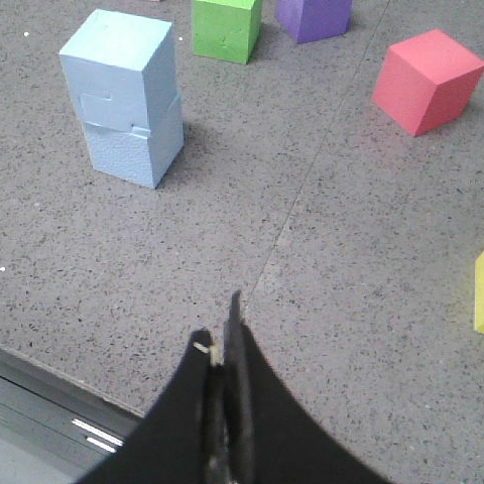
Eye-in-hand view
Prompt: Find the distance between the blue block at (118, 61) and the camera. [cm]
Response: About 33.3 cm.

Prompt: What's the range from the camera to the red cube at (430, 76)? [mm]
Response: Estimated at 424 mm.

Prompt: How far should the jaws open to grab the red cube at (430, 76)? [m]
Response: Probably around 0.089 m.

